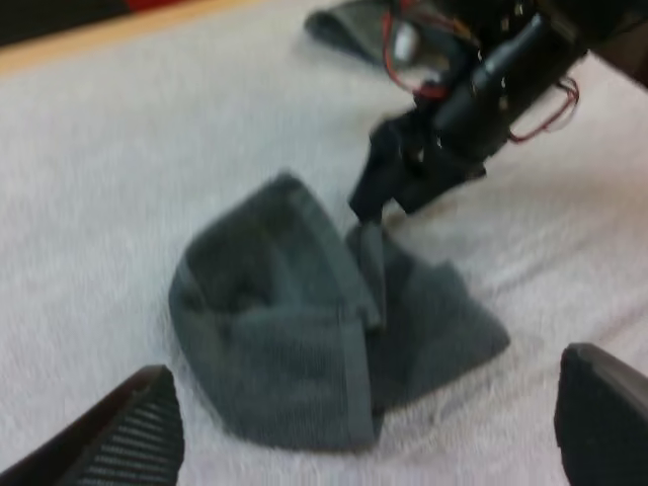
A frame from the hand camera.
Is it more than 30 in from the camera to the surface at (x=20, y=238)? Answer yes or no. no
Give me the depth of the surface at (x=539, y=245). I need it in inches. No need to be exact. The depth is 21 in.
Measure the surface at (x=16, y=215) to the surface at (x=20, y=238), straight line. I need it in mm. Best guess: 25 mm.
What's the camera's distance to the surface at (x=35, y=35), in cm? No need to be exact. Around 66 cm.
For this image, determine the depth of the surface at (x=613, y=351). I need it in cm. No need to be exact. Approximately 46 cm.
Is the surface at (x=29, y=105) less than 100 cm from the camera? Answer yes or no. yes
